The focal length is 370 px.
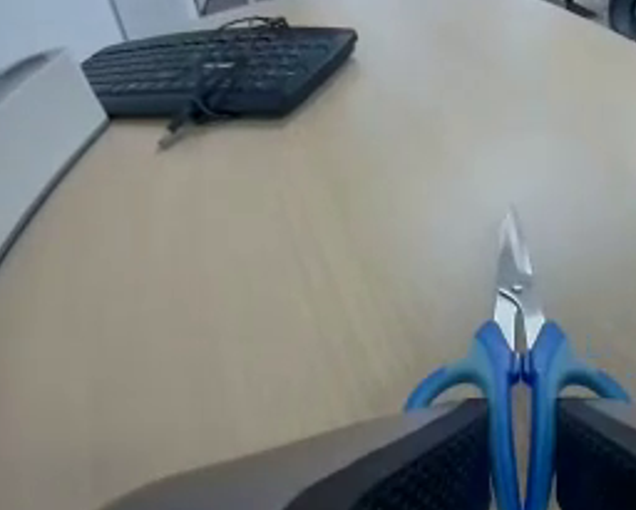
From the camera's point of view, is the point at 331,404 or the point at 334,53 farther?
the point at 334,53

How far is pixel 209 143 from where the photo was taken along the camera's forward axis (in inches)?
11.95

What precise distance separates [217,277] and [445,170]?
0.140 meters

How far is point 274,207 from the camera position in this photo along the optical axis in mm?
235

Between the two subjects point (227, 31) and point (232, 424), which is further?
point (227, 31)

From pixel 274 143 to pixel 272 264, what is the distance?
112 mm

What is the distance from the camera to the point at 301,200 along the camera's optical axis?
0.233 metres

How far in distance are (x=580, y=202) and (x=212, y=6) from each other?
169.46 inches

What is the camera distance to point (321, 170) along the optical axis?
24.6 cm

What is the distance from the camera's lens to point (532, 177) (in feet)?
0.633

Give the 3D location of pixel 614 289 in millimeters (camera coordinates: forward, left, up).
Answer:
(135, -131, -20)

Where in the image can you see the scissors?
(513, 374)

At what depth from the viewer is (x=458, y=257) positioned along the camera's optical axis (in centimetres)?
17.5

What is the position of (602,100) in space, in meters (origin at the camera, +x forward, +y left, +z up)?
(0.224, -0.215, 0.127)

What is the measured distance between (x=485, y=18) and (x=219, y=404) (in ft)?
1.532

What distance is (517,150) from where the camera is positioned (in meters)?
0.212

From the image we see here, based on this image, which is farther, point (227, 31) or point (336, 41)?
point (227, 31)

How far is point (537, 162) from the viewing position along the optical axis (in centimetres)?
20.0
